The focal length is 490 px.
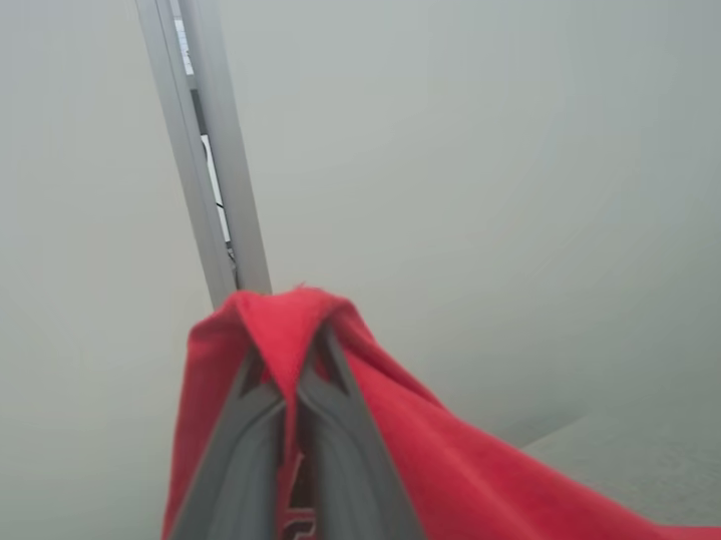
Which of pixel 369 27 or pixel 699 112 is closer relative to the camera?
pixel 369 27

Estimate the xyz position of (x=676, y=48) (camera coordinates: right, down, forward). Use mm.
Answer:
(473, -333, 793)

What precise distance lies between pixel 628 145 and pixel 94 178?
751mm

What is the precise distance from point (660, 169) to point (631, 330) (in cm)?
27.3

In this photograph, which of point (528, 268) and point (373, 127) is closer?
point (373, 127)

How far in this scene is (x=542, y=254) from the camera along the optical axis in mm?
773

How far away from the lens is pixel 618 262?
0.850 meters

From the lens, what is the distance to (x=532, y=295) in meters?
0.785

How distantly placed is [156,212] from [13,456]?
311 mm

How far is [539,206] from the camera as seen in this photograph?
0.749 m

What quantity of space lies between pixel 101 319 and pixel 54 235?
3.92 inches

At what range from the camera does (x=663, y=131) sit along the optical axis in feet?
2.698

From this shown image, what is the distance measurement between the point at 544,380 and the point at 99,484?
26.79 inches

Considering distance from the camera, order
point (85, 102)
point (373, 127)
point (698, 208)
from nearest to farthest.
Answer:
point (85, 102) < point (373, 127) < point (698, 208)

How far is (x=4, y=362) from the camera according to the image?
46.1 cm

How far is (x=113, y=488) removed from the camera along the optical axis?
54.5cm

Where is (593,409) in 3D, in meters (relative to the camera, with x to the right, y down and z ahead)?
(0.410, 0.249, 0.914)

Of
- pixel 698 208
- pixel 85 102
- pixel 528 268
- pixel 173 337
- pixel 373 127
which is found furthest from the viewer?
pixel 698 208

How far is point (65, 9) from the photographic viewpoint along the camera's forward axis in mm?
425

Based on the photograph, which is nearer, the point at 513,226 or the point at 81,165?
the point at 81,165

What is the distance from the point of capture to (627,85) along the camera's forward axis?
76.7 centimetres

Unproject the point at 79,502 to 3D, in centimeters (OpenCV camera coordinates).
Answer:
(-32.7, 27.3, 52.9)

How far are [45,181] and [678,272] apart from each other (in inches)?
38.86
